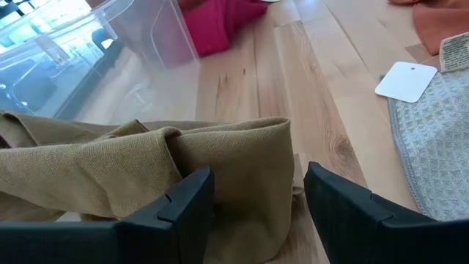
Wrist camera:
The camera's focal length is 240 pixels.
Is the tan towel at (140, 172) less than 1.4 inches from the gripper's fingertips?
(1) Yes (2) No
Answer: 2
